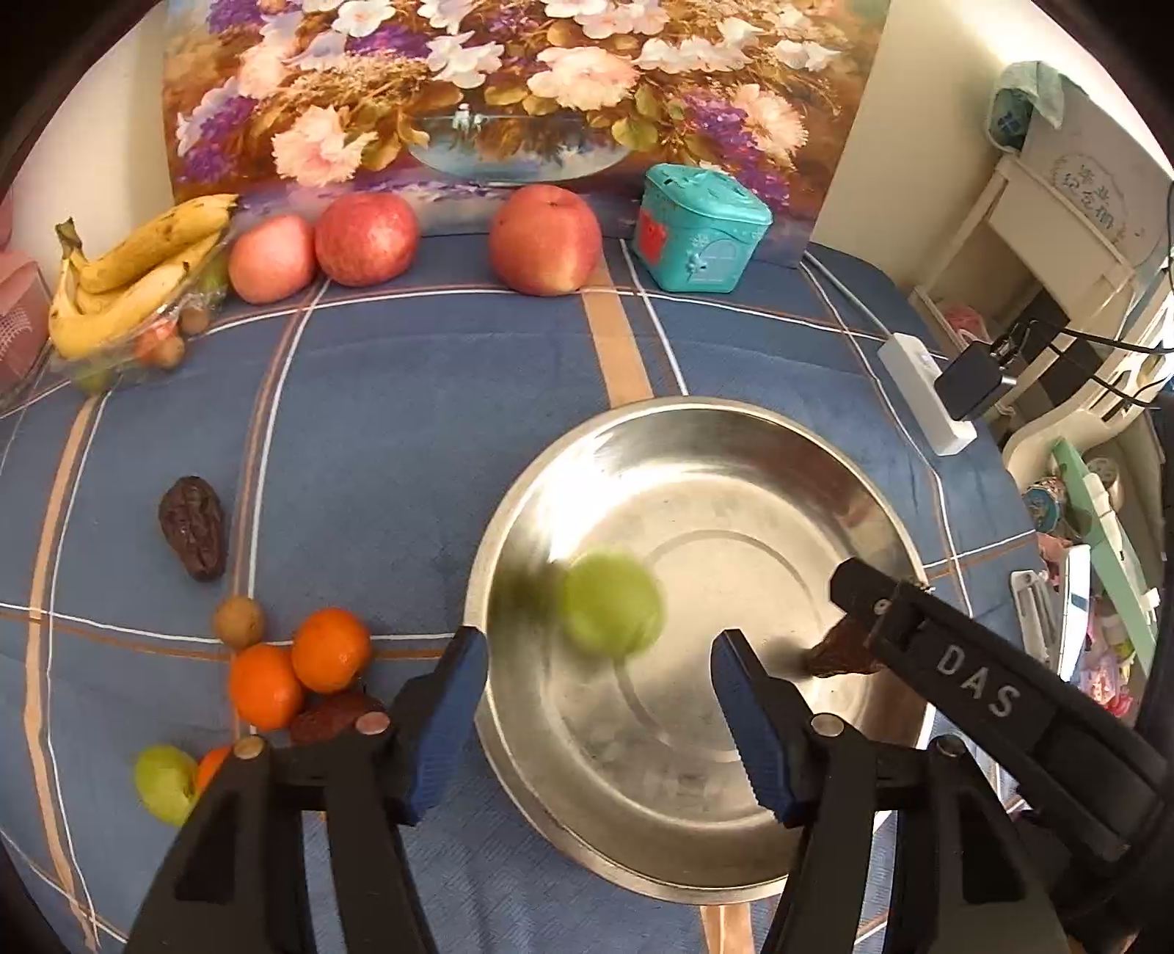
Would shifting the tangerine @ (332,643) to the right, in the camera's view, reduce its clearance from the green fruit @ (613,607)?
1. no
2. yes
2
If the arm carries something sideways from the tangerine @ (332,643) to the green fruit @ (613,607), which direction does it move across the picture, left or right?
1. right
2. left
1
